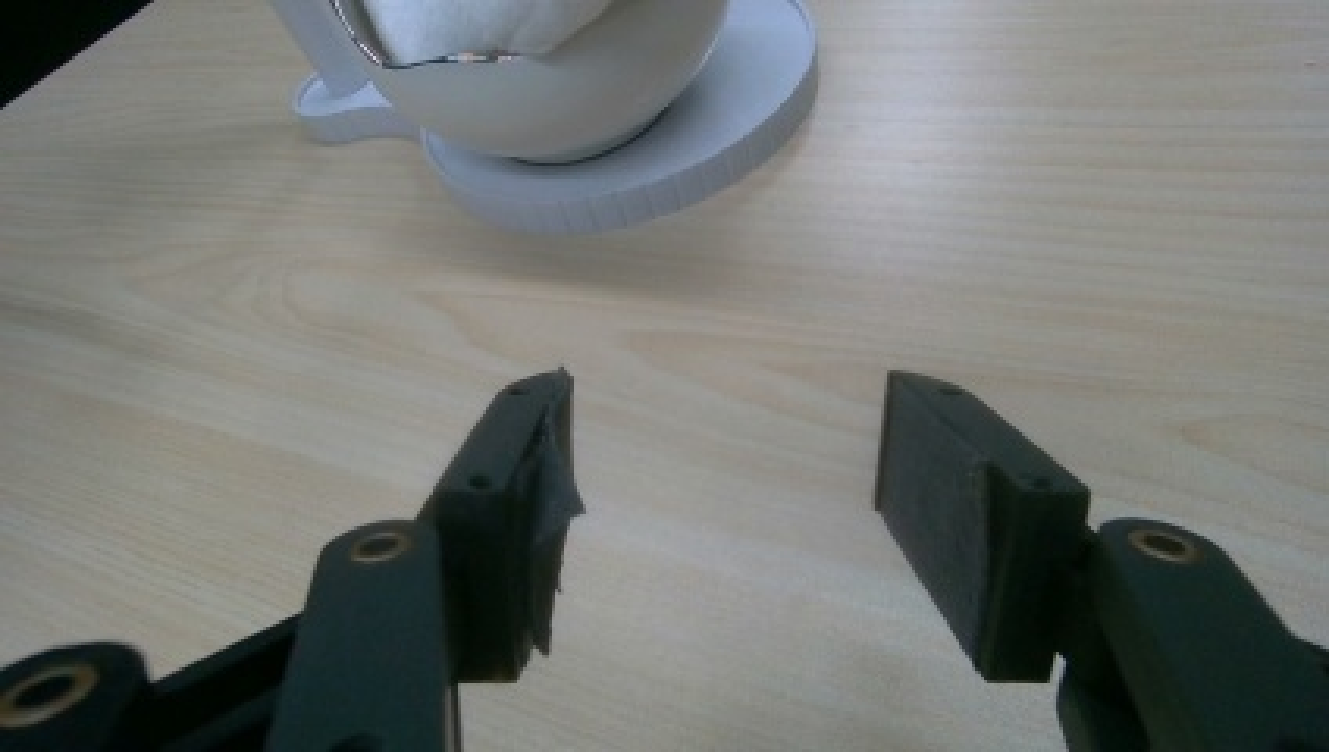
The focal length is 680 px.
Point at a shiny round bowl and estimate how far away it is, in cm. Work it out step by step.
Location: (546, 108)
Edge pixels: (374, 81), (688, 81)
Apparent size = 688 - 374 = 314 px
Actual size ~ 10.0 cm
Distance = focal length * actual size / apparent size = 680 * 10.0 / 314 = 21.7 cm
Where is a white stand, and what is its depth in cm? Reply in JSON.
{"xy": [731, 120], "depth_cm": 24.2}
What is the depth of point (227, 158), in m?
0.34
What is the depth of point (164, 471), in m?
0.22
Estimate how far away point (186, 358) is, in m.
0.26
